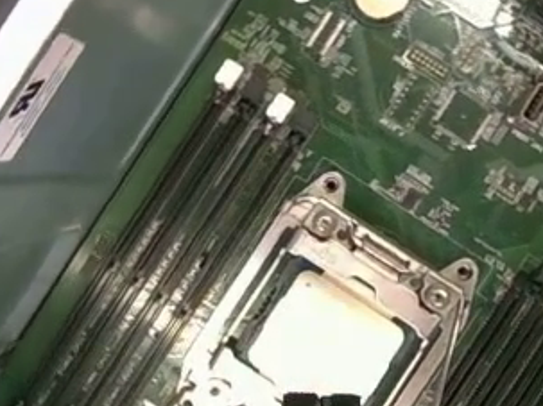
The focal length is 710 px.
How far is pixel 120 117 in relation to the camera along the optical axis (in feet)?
0.694

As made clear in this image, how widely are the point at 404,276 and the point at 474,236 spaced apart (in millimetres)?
29

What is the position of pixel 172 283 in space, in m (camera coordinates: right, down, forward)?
(-0.035, 0.028, 0.254)

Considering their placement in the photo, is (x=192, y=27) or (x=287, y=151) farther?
(x=287, y=151)

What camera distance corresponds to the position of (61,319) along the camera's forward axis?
25.7 cm

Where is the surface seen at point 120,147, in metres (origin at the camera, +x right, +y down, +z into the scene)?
(-0.049, -0.019, 0.234)

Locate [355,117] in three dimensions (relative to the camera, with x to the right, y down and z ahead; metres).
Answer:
(0.030, -0.031, 0.250)

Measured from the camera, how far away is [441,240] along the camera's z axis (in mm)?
251

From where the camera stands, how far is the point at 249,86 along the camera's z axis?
23.4 cm

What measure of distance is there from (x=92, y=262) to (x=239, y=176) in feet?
0.199

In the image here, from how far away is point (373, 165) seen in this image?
250mm

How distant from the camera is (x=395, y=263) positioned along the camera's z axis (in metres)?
0.246

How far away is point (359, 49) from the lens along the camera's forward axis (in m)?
0.249

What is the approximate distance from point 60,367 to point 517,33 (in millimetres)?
200

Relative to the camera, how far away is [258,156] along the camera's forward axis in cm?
24.9

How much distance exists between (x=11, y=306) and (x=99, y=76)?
0.355 ft

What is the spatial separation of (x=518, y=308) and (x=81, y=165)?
154 mm

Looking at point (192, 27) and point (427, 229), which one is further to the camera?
point (427, 229)

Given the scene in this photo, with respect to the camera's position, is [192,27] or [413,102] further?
[413,102]

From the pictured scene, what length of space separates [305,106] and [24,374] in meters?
0.138

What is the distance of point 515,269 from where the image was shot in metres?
0.251
